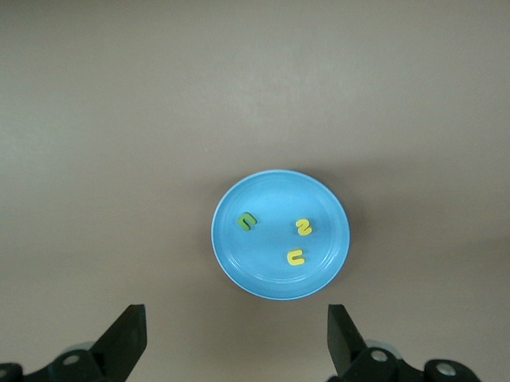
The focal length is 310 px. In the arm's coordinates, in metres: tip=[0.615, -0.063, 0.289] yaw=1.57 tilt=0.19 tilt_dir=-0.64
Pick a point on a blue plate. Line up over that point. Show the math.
Blue plate: pixel (279, 198)
Spot straight below the gripper: (273, 188)
Offset right in the image: about 0.008 m
Offset up in the image: about -0.015 m
Image right, in the arm's axes = (cos(yaw), sin(yaw)) = (cos(1.57), sin(1.57)) = (0.001, 1.000)
Image up, in the arm's axes = (-sin(yaw), cos(yaw)) = (-1.000, 0.001)
Move = offset right * image right + offset up * image up = 0.008 * (0.001, 1.000) + (-0.015) * (-1.000, 0.001) = (0.015, 0.008) m
New position = tip + move = (0.615, -0.063) + (0.015, 0.008) = (0.630, -0.055) m
Length of the move = sqrt(0.015^2 + 0.008^2) = 0.017 m
Lined up before moving (within 0.02 m)? 0.017 < 0.02, so yes
